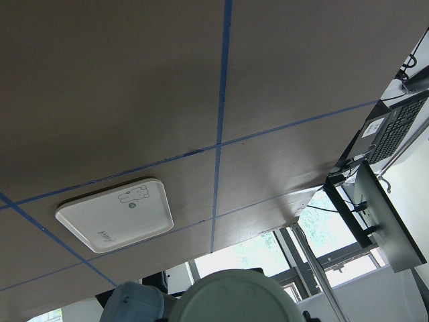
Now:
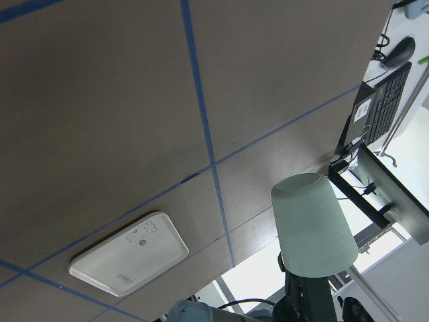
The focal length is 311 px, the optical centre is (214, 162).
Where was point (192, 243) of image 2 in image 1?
[178, 219]
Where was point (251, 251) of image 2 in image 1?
[232, 241]
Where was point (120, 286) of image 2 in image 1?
[99, 243]
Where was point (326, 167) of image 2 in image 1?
[324, 176]
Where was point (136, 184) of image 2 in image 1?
[140, 146]
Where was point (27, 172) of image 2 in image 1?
[40, 106]
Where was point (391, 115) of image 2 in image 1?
[398, 140]
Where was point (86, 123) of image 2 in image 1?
[108, 70]
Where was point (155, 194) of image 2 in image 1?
[156, 160]
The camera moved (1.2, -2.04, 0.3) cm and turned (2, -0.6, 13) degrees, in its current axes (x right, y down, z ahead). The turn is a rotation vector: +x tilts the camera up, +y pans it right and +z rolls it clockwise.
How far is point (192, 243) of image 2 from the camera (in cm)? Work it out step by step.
Same point in image 1: (178, 219)
Lens distortion: small
Corrected for the turn = (178, 219) rotated by (-2, 0.6, -13) degrees = (196, 236)
Disparity in y = 236 - 243 = -7 px, too small to triangulate
Depth by eye: about 87.9 cm
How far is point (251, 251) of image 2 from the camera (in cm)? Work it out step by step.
Same point in image 1: (232, 241)
Lens distortion: small
Corrected for the turn = (232, 241) rotated by (-2, 0.6, -13) degrees = (254, 246)
Disparity in y = 246 - 251 = -5 px, too small to triangulate
Depth by eye: about 126.0 cm
